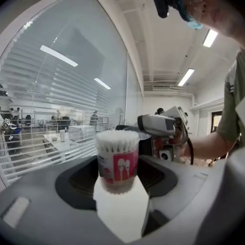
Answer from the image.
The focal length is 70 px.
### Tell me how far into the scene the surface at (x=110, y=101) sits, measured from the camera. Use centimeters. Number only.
62.4

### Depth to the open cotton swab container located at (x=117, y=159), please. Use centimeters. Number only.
6.1

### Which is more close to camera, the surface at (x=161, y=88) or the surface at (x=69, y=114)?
surface at (x=69, y=114)

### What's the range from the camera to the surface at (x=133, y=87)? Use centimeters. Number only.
139.6

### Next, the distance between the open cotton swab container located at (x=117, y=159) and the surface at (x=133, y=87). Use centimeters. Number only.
154.9

